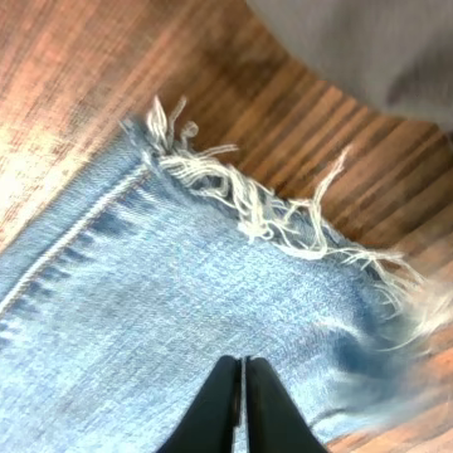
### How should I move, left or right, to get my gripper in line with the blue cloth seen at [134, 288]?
left

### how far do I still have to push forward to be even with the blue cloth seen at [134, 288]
38 mm

